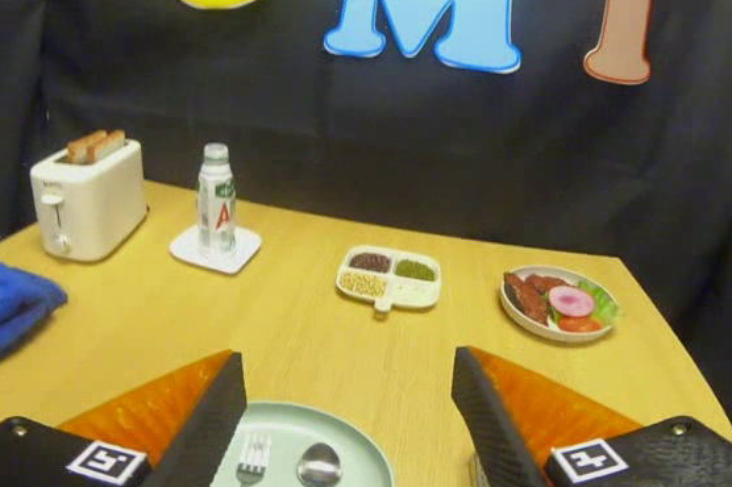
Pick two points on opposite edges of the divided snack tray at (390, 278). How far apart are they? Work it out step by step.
Actual size ≈ 16.2 cm
Opposite edges: (337, 273), (439, 289)
Size in pixels = √((439 − 337)² + (289 − 273)²) = 103 px
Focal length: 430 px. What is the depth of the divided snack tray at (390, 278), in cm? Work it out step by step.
Depth = focal length × actual size ÷ size in pixels = 430 × 16.2 ÷ 103 = 67.6 cm
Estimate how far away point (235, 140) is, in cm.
92.0
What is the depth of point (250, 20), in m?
0.834
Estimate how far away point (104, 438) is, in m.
0.074
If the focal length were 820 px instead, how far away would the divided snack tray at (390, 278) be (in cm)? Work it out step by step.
Depth = focal length × actual size ÷ size in pixels = 820 × 16.2 ÷ 103 = 129.0 cm
